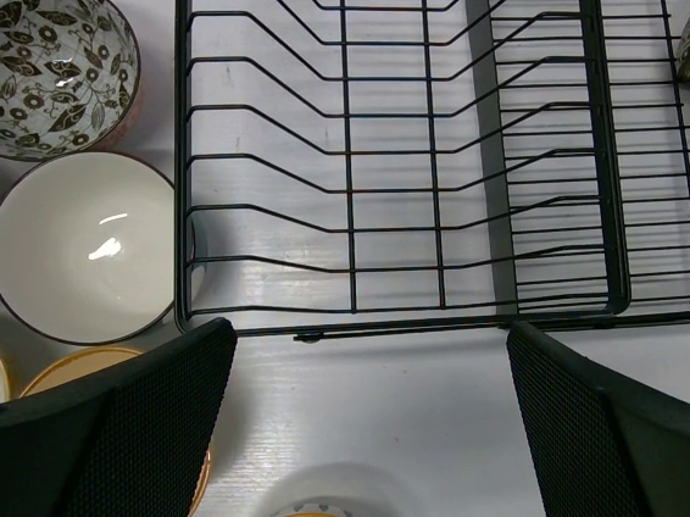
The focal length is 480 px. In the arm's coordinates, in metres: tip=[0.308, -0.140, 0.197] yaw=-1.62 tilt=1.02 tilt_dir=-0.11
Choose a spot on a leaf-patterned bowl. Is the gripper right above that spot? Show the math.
Leaf-patterned bowl: at (68, 46)
Going straight down, the gripper lands at: (360, 332)
Error right in the picture ≈ -0.202 m
Error up in the picture ≈ 0.194 m
Picture right, in the arm's axes = (cos(yaw), sin(yaw)) = (cos(-1.62), sin(-1.62)) = (-0.049, -0.999)
Picture up, in the arm's axes = (-sin(yaw), cos(yaw)) = (0.999, -0.049)
Move = error right × picture right + error up × picture up = -0.202 × (-0.049, -0.999) + 0.194 × (0.999, -0.049) = (0.204, 0.192) m
Target = tip + move = (0.308, -0.140) + (0.204, 0.192) = (0.512, 0.052) m
Distance to move = √(0.204² + 0.192²) = 0.280 m
Lined up (within 0.02 m)? 0.280 ≥ 0.02, so no
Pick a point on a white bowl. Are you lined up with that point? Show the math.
White bowl: at (88, 217)
Going straight down, the gripper lands at: (360, 332)
Error right in the picture ≈ -0.176 m
Error up in the picture ≈ 0.073 m
Picture right, in the arm's axes = (cos(yaw), sin(yaw)) = (cos(-1.62), sin(-1.62)) = (-0.049, -0.999)
Picture up, in the arm's axes = (-sin(yaw), cos(yaw)) = (0.999, -0.049)
Move = error right × picture right + error up × picture up = -0.176 × (-0.049, -0.999) + 0.073 × (0.999, -0.049) = (0.082, 0.172) m
Target = tip + move = (0.308, -0.140) + (0.082, 0.172) = (0.390, 0.032) m
Distance to move = √(0.082² + 0.172²) = 0.191 m
Lined up (within 0.02 m)? 0.191 ≥ 0.02, so no
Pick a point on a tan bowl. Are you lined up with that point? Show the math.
Tan bowl: at (88, 361)
Going straight down, the gripper lands at: (360, 332)
Error right in the picture ≈ -0.154 m
Error up in the picture ≈ -0.019 m
Picture right, in the arm's axes = (cos(yaw), sin(yaw)) = (cos(-1.62), sin(-1.62)) = (-0.049, -0.999)
Picture up, in the arm's axes = (-sin(yaw), cos(yaw)) = (0.999, -0.049)
Move = error right × picture right + error up × picture up = -0.154 × (-0.049, -0.999) + (-0.019) × (0.999, -0.049) = (-0.011, 0.155) m
Target = tip + move = (0.308, -0.140) + (-0.011, 0.155) = (0.297, 0.015) m
Distance to move = √((-0.011)² + 0.155²) = 0.155 m
Lined up (within 0.02 m)? 0.155 ≥ 0.02, so no
